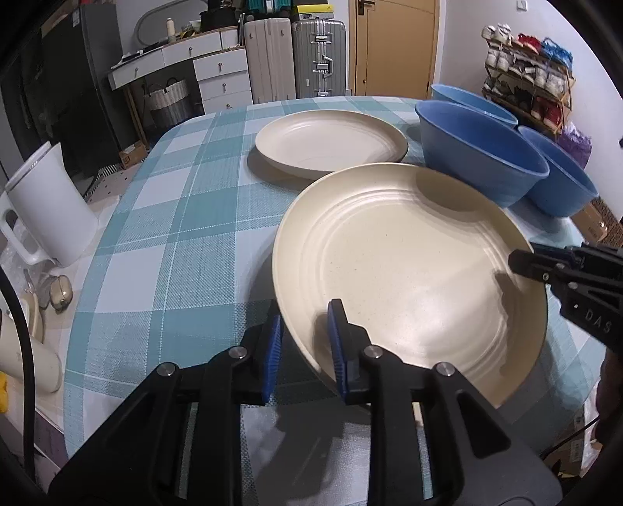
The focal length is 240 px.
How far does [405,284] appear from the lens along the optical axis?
15.7 cm

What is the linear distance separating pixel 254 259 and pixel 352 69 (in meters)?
2.171

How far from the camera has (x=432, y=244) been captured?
0.177m

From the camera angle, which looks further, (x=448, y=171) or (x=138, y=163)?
(x=138, y=163)

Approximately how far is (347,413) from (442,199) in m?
0.194

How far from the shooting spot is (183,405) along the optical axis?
5.5 centimetres

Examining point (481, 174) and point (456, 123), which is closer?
point (481, 174)

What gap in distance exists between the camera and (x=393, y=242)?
0.178 metres

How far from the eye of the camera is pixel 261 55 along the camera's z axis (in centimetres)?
111.6

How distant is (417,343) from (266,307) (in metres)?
0.104

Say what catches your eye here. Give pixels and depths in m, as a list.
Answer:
- cream plate (409, 280): 0.159 m
- desk (164, 218): 0.226 m

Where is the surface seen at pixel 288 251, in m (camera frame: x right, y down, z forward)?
(-0.010, 0.005, 0.148)

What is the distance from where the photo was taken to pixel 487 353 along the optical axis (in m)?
0.112

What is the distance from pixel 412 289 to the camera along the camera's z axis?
6.10 inches

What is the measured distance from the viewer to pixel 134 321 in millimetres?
148

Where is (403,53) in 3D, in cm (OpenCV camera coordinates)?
(89.8, -174.6, 153.8)

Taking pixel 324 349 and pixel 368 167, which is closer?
pixel 324 349

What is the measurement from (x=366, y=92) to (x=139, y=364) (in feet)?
7.787
